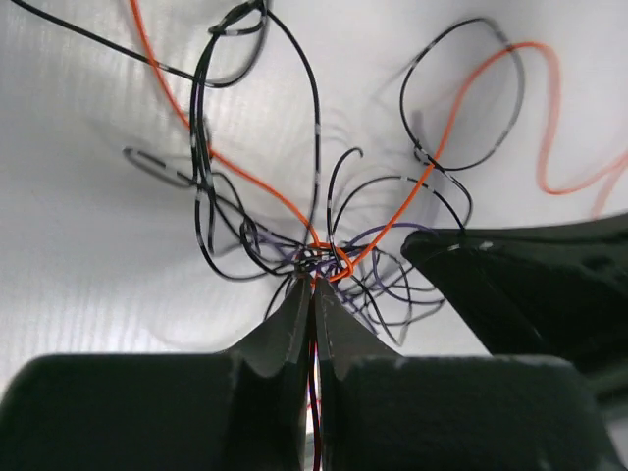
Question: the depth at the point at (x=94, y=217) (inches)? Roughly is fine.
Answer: 5in.

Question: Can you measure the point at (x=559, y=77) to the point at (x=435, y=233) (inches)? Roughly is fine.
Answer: Roughly 5in in a straight line.

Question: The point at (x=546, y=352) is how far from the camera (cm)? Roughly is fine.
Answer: It's roughly 17cm from the lens.

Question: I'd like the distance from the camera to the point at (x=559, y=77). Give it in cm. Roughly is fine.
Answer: Approximately 23cm.

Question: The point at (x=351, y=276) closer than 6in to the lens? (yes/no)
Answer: No

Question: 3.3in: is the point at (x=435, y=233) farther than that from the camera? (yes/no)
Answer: Yes

